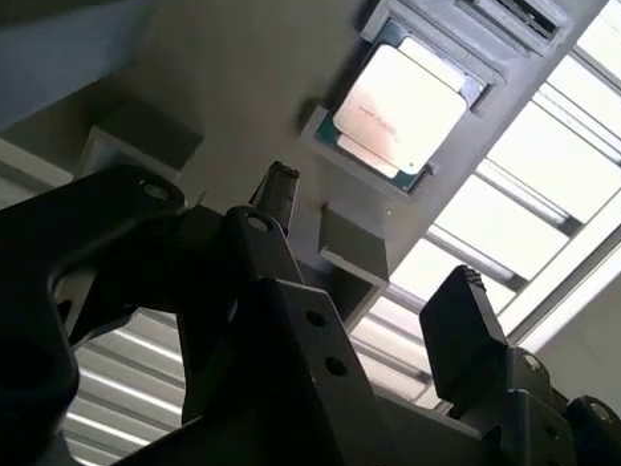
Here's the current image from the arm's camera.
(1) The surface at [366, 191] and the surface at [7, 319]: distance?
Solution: approximately 18.6 cm
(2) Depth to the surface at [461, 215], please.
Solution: approximately 24.9 cm
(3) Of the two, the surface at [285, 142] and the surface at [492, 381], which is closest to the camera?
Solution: the surface at [492, 381]
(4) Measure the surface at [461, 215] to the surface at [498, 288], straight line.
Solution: approximately 5.0 cm
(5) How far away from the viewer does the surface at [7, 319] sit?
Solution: approximately 6.6 cm
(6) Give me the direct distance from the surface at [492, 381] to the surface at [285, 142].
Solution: approximately 14.6 cm
